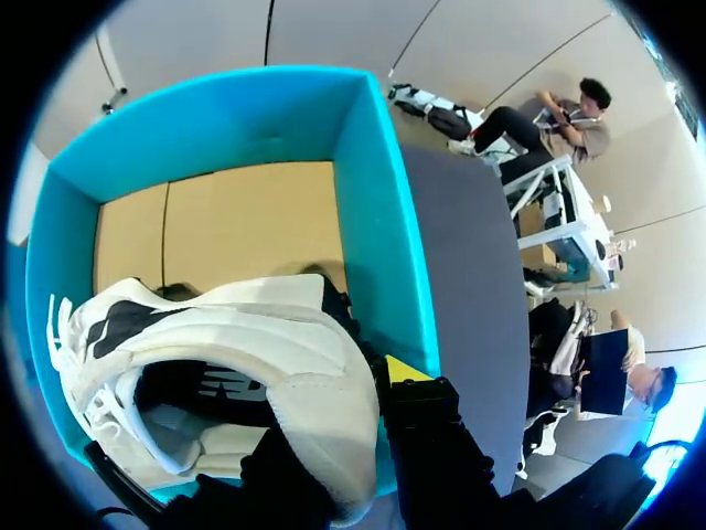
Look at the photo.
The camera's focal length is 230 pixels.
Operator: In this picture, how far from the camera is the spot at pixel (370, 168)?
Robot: 0.16 m
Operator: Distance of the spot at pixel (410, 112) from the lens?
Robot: 1.36 m
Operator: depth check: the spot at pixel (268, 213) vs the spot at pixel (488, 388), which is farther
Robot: the spot at pixel (488, 388)
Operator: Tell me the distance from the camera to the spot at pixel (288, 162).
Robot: 0.24 m
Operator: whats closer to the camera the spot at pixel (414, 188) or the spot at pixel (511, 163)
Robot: the spot at pixel (414, 188)
